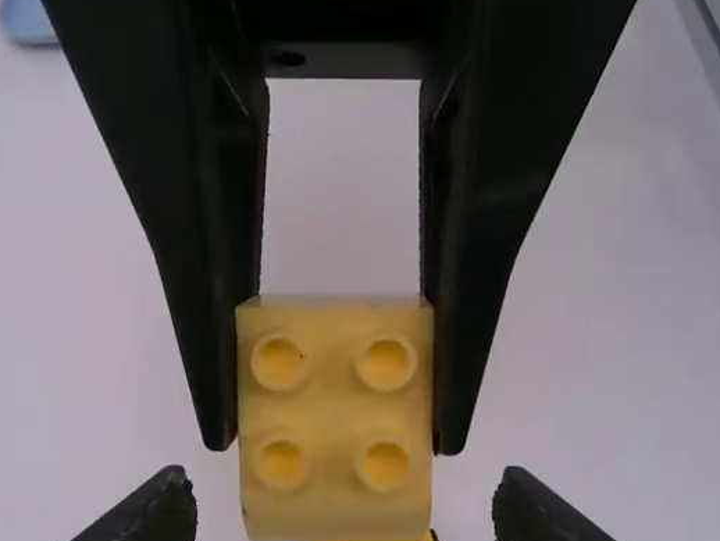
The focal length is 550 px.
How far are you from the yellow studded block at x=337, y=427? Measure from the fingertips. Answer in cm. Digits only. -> 1.8
